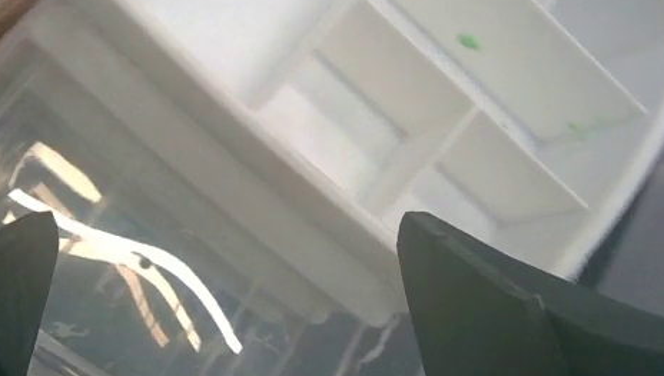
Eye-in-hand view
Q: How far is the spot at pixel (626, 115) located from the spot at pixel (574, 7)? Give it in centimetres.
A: 5.5 cm.
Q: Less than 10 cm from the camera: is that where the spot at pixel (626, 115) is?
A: No.
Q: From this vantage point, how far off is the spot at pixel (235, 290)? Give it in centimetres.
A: 44.1 cm.
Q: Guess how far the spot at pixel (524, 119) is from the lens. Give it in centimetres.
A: 31.0 cm.
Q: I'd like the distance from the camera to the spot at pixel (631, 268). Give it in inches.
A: 24.1 in.
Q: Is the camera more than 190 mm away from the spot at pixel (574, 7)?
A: Yes.
